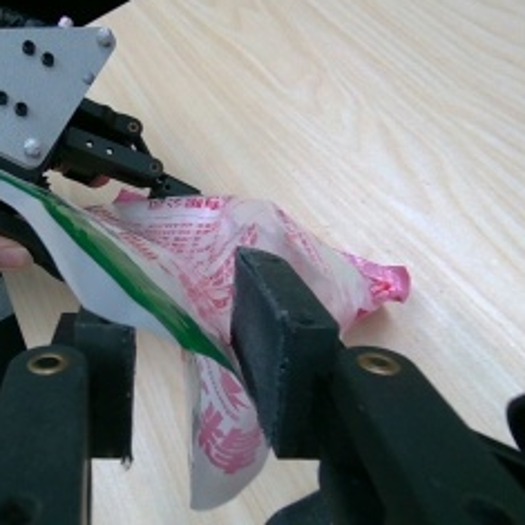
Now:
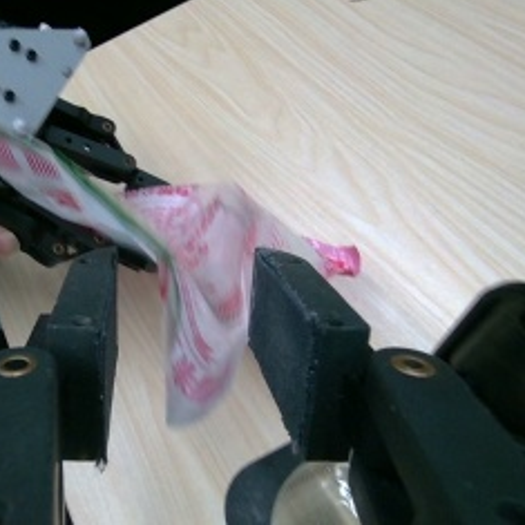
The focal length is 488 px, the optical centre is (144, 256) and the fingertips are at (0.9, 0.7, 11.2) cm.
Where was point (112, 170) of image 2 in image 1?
[137, 176]
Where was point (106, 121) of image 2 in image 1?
[131, 120]
